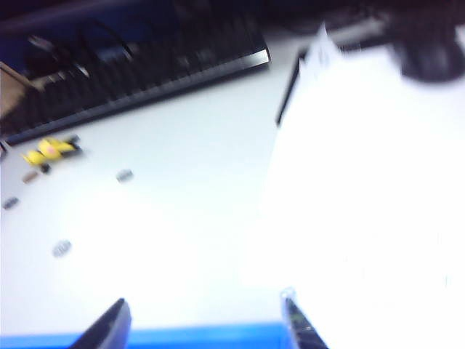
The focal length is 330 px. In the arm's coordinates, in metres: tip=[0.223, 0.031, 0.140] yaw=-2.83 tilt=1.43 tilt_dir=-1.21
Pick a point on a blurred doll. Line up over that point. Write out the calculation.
Blurred doll: at (50, 152)
Where the gripper would land: below the image
Offset right in the image ≈ -0.283 m
Offset up in the image ≈ 0.300 m
Image right, in the arm's axes = (cos(yaw), sin(yaw)) = (cos(-2.83), sin(-2.83)) = (-0.952, -0.307)
Image up, in the arm's axes = (-sin(yaw), cos(yaw)) = (0.307, -0.952)
Move = offset right * image right + offset up * image up = -0.283 * (-0.952, -0.307) + 0.300 * (0.307, -0.952) = (0.362, -0.199) m
Goal = tip + move = (0.223, 0.031) + (0.362, -0.199) = (0.585, -0.168) m
Distance to move = sqrt(0.362^2 + (-0.199)^2) = 0.413 m
Lined up before the move (within 0.02 m)? 0.413 >= 0.02, so no
